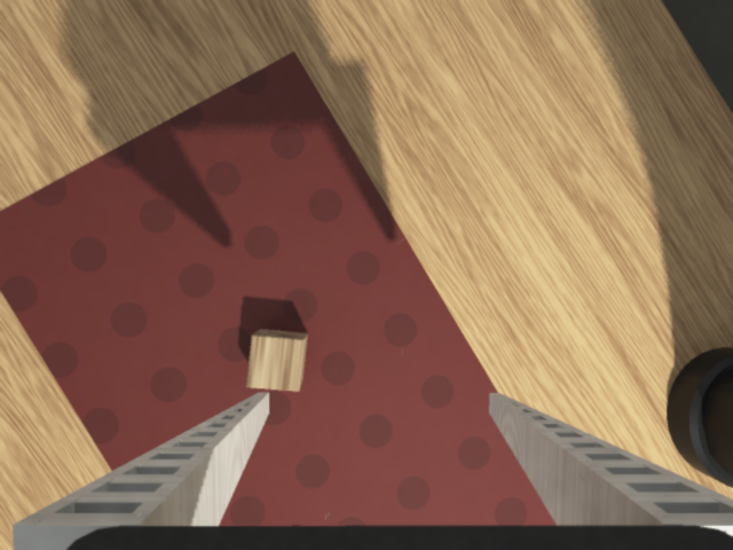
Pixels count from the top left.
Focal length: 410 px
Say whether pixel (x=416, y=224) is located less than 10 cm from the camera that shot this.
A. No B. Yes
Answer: A.
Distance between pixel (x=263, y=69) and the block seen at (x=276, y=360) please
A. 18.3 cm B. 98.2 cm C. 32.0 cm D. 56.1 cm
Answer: A.
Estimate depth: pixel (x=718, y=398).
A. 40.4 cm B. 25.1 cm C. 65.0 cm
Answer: B.
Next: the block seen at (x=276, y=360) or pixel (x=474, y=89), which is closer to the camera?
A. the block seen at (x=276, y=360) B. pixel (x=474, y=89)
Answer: A.
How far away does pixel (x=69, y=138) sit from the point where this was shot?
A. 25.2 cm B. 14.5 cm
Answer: A.
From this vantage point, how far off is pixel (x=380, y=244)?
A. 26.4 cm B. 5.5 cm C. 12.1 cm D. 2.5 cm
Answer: A.
